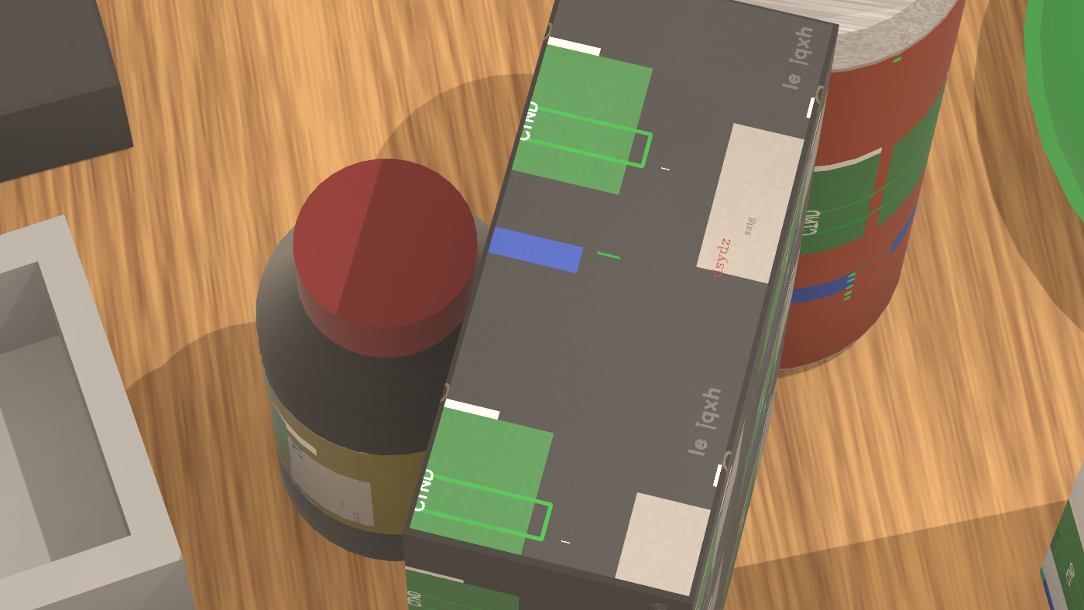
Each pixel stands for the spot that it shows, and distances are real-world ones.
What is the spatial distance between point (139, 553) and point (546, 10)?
148 mm

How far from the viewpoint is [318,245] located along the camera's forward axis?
0.62m

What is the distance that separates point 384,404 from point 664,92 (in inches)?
4.09

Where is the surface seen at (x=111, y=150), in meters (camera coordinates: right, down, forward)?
(-0.082, -0.029, 0.727)

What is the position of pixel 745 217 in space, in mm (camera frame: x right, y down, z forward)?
(29, -12, 544)

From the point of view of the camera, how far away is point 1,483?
2.294 ft

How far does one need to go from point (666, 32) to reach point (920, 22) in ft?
0.18

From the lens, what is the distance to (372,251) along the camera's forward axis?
0.62 meters

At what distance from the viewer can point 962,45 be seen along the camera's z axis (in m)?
0.74

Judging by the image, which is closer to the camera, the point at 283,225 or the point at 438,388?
the point at 438,388

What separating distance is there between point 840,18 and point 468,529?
0.374 feet

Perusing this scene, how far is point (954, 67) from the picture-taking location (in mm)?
737

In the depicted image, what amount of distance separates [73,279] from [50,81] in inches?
1.76

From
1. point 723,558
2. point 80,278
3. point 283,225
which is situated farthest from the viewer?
point 283,225

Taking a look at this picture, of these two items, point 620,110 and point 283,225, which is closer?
point 620,110

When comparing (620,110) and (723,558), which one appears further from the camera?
(723,558)

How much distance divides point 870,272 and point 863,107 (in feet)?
0.25

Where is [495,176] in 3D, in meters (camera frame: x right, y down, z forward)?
(-0.009, -0.025, 0.727)

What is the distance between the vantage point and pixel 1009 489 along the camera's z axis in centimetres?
70.4

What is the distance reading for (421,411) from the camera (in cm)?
63.5

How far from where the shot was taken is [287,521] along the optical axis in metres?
0.70

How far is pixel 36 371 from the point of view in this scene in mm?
708

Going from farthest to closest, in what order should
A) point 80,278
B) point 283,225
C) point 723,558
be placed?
point 283,225, point 80,278, point 723,558
